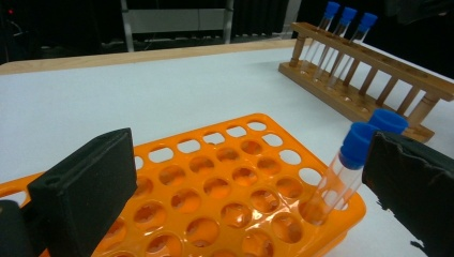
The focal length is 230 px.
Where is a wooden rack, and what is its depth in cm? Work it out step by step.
Pixel: (349, 99)
Opposite edges: (293, 56), (428, 113)
Apparent size = sqrt((428 - 293)**2 + (113 - 56)**2) = 147 px
Actual size ~ 21.5 cm
Distance = focal length * actual size / apparent size = 230 * 21.5 / 147 = 33.6 cm
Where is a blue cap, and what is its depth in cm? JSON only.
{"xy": [357, 141], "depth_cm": 9.1}
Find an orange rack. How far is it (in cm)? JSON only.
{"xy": [227, 174], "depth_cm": 16.4}
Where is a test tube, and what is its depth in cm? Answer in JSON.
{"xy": [330, 10], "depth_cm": 33.2}
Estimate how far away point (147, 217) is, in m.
0.138
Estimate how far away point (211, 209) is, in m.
0.142
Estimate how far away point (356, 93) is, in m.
0.362
